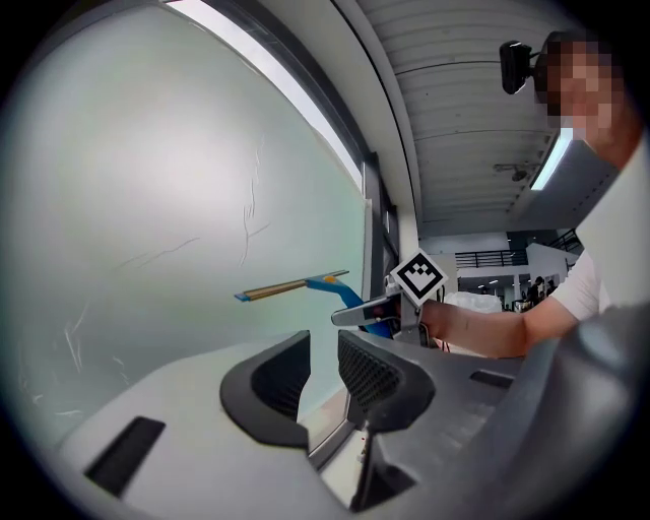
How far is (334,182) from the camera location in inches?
28.78

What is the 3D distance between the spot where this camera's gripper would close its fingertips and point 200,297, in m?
0.287

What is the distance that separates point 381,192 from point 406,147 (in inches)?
23.80

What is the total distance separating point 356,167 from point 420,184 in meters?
1.269

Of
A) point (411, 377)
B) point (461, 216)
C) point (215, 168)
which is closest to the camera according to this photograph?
point (411, 377)

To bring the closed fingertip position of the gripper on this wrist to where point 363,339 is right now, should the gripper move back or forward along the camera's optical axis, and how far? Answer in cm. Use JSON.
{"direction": "back", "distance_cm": 2.6}

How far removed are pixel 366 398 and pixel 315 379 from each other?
61.8 centimetres

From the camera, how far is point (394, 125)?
0.920 metres

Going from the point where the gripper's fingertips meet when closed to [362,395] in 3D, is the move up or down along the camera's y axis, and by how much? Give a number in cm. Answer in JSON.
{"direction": "down", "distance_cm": 3.0}

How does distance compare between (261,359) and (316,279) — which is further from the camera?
(316,279)

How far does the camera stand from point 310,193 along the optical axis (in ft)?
1.853

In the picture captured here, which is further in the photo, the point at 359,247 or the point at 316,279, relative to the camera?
the point at 359,247

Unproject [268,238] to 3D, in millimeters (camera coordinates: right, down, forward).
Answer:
(-144, -55, 403)

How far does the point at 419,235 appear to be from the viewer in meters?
2.916

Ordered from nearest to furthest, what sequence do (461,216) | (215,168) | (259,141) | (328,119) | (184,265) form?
(184,265) → (215,168) → (259,141) → (328,119) → (461,216)

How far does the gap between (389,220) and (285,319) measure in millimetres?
1957

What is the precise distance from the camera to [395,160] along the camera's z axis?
4.157 feet

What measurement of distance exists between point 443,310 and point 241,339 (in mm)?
419

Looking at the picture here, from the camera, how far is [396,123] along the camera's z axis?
938mm

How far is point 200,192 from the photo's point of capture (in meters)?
0.256

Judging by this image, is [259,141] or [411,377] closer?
[411,377]

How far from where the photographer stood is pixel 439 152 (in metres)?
1.277

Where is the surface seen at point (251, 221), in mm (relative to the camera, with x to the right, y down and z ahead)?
(-176, -91, 361)

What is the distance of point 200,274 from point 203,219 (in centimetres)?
11.2

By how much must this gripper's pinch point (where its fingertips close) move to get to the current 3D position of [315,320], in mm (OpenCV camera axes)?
(-31, 180, 442)

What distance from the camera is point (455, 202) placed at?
1956mm

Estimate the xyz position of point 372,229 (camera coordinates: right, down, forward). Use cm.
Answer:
(35.7, -20.6, 104.2)
